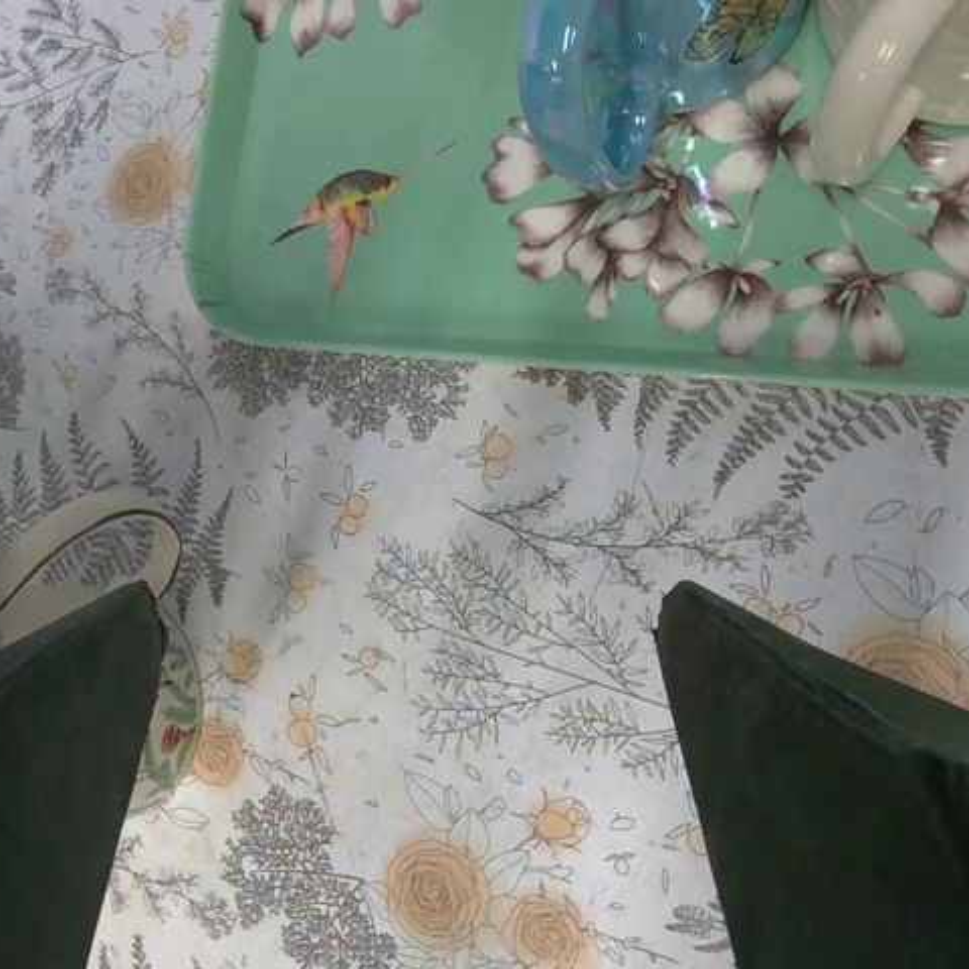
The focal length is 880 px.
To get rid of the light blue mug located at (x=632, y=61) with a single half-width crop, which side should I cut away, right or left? right
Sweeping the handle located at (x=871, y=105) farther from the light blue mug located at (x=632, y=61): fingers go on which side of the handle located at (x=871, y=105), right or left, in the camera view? left
